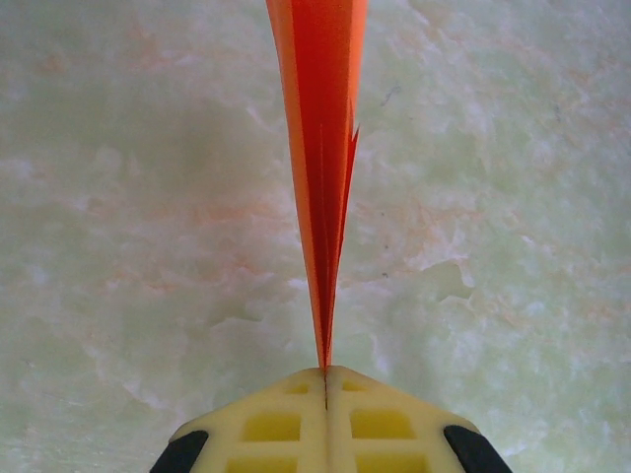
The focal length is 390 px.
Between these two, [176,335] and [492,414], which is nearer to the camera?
[176,335]

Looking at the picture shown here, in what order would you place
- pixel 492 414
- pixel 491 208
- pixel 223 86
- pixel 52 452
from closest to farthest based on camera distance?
pixel 52 452, pixel 223 86, pixel 492 414, pixel 491 208

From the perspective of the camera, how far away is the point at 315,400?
0.074 metres

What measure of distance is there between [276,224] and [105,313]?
0.103 meters

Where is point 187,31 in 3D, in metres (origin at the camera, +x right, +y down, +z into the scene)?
(-0.080, -0.126, 0.233)

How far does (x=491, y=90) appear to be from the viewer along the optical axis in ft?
1.094

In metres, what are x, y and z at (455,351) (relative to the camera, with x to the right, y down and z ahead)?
(0.097, 0.080, 0.269)

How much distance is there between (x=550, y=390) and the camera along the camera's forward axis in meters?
0.298

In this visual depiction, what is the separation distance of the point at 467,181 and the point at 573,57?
22.3 centimetres

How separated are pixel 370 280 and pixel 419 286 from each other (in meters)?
0.039

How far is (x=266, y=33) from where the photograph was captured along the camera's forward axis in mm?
254

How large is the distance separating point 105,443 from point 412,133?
0.883ft

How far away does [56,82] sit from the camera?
7.85 inches

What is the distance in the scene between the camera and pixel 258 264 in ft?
0.737

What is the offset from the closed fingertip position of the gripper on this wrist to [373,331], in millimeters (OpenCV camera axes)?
(33, 24, 153)

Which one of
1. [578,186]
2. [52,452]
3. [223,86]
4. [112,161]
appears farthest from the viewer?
[578,186]

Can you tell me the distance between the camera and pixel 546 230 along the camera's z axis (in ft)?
1.080

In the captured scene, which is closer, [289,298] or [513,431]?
[289,298]

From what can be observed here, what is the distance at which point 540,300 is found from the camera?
0.311 m

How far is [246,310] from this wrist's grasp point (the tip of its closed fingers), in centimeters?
13.1

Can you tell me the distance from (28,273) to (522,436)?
33.0 cm

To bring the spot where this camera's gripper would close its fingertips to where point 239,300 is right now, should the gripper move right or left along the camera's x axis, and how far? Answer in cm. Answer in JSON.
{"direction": "left", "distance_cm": 4.6}

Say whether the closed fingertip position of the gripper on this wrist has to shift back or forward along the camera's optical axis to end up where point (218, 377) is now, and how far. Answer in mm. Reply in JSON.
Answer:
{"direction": "forward", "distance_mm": 112}

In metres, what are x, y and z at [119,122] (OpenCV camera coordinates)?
(-0.108, -0.063, 0.208)

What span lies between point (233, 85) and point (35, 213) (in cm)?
13.0

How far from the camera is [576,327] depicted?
1.058 feet

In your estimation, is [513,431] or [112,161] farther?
[513,431]
